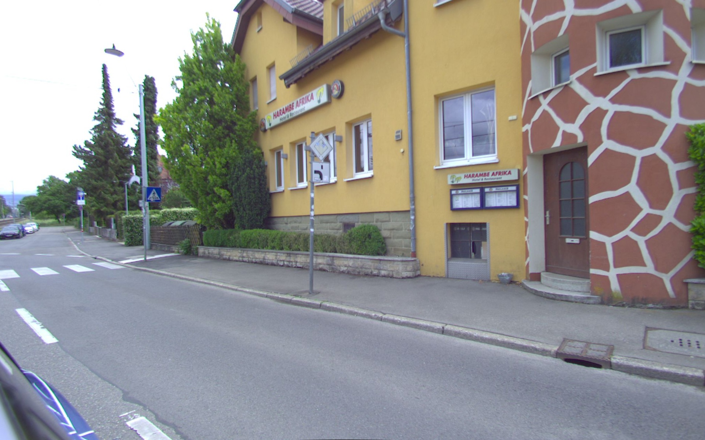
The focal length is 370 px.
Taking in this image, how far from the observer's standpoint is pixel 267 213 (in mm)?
13921

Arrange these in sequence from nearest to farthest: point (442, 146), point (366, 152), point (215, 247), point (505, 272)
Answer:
point (505, 272)
point (442, 146)
point (366, 152)
point (215, 247)

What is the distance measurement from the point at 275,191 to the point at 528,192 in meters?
9.11

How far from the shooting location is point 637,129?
5.28m

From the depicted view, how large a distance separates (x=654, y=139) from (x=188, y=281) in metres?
10.3

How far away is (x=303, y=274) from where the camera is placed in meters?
9.66

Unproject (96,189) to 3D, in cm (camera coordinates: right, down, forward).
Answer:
(-2296, -266, 3360)

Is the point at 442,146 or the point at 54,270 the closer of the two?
the point at 442,146

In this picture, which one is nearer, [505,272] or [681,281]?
[681,281]

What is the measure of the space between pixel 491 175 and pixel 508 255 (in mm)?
1608

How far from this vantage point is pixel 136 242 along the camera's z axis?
935 inches

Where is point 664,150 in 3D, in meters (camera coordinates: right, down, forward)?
(4.49, -0.93, 5.17)

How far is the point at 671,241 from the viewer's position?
17.0 feet

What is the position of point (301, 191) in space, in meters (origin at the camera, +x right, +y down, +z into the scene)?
(-1.52, -0.90, 12.28)

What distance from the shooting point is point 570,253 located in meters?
6.59

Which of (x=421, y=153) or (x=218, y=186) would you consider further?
(x=218, y=186)

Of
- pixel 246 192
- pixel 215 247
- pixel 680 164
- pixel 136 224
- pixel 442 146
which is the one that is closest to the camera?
pixel 680 164

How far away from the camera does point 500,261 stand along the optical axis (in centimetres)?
737

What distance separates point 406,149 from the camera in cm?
859

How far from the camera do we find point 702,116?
5165 millimetres

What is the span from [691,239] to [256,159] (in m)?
12.4

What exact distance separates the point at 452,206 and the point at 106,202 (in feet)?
117

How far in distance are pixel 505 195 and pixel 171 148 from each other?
12016 mm
